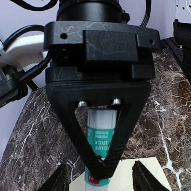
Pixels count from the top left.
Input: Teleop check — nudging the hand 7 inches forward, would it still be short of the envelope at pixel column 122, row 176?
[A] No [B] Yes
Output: A
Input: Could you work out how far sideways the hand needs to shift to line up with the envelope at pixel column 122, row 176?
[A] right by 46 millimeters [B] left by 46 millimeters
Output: A
